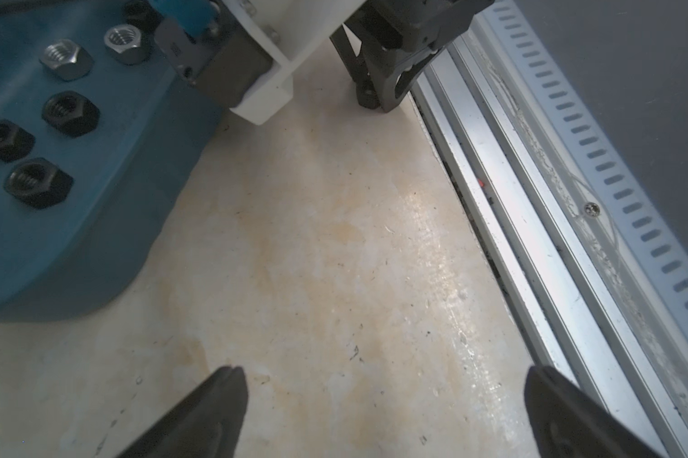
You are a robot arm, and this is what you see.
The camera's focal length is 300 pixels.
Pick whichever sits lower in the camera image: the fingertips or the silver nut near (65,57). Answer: the fingertips
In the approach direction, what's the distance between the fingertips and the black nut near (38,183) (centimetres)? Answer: 10.0 centimetres
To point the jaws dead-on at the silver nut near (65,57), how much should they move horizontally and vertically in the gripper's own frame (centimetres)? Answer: 21.2 centimetres left, then 7.7 centimetres up
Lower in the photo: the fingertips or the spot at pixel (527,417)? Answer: the spot at pixel (527,417)
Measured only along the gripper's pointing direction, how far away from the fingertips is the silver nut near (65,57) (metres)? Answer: 0.166 metres
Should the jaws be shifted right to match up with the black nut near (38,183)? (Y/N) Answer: N
